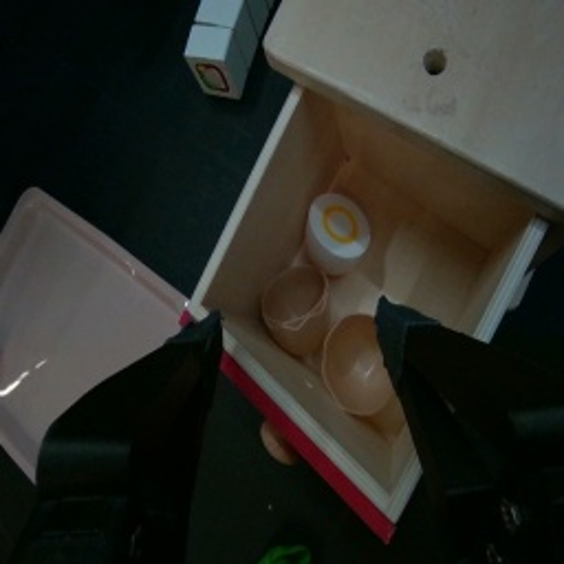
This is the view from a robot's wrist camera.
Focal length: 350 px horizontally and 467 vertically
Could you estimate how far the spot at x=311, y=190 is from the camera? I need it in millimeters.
Approximately 214 mm
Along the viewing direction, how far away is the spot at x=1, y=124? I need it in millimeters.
Approximately 360 mm
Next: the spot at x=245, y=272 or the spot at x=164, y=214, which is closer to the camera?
The spot at x=245, y=272
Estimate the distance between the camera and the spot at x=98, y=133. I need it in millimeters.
Approximately 316 mm
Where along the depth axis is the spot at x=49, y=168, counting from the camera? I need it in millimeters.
Approximately 325 mm
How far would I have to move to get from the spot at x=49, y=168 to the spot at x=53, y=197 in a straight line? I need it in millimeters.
Approximately 26 mm
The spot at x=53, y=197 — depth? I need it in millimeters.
Approximately 316 mm
